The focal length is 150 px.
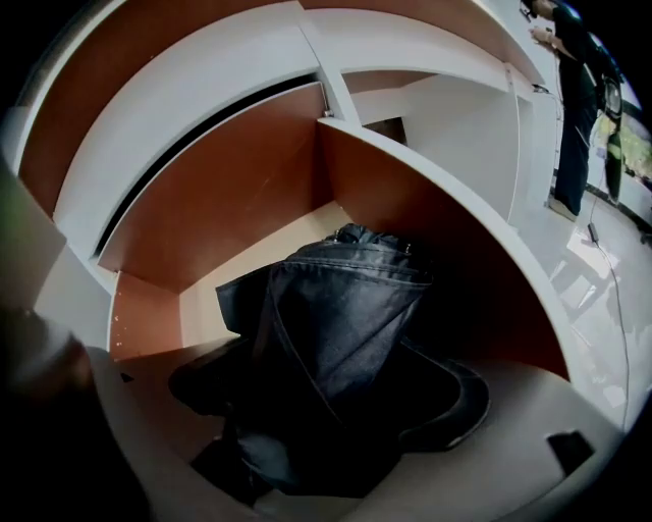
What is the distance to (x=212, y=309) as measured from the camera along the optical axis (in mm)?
167

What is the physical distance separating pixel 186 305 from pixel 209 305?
0.048 meters

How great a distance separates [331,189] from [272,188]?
2.68 inches

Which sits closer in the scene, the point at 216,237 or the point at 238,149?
the point at 238,149

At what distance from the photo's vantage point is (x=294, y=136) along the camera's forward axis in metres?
0.109

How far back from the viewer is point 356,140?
8.0cm

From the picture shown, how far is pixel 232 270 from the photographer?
180 mm

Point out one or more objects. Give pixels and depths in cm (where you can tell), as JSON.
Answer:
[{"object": "black folded umbrella", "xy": [342, 337]}, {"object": "open drawer", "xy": [235, 214], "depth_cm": 14.4}]

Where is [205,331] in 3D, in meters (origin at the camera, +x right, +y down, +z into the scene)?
(-0.148, 0.088, 0.157)

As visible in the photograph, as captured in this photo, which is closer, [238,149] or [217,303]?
[238,149]

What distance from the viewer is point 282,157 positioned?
0.120 m

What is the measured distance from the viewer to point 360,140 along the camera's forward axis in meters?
0.077

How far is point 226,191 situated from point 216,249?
77 millimetres

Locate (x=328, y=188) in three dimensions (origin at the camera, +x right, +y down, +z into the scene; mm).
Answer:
(6, -85, 169)

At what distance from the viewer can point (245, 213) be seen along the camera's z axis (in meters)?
0.148

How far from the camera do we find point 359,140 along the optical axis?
7.7 cm

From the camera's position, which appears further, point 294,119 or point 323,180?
point 323,180

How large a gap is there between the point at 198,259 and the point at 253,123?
16.0 centimetres
